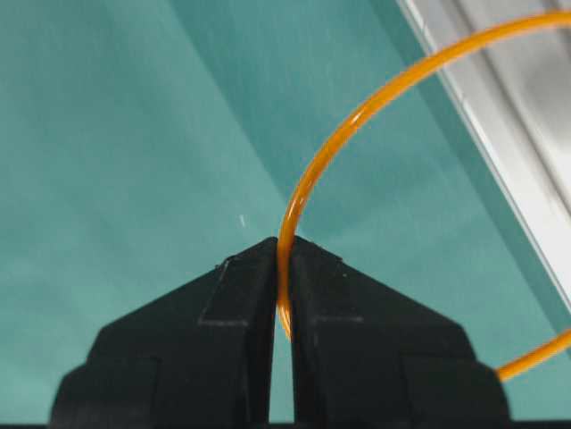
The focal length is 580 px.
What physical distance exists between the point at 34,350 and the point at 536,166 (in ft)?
0.86

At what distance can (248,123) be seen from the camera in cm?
25.6

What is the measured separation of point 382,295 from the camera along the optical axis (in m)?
0.10

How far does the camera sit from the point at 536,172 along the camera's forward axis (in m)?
0.22

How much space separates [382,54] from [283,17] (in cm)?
4.4

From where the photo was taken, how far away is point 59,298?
0.30 metres

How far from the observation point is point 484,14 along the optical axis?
20.7 cm

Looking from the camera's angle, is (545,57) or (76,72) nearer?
(545,57)

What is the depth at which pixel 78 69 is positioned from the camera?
25.6 cm

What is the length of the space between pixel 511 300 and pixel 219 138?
15.4 centimetres

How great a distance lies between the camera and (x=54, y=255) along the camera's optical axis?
29.1 centimetres

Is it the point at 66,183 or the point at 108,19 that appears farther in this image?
the point at 66,183

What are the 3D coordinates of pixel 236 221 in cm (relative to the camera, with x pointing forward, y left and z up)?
(27.2, 2.1, 0.1)

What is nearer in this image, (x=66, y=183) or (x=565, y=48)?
(x=565, y=48)

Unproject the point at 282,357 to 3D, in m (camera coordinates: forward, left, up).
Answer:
(0.292, 0.000, -0.068)

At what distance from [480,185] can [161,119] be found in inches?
5.65

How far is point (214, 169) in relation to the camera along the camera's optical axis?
0.27m
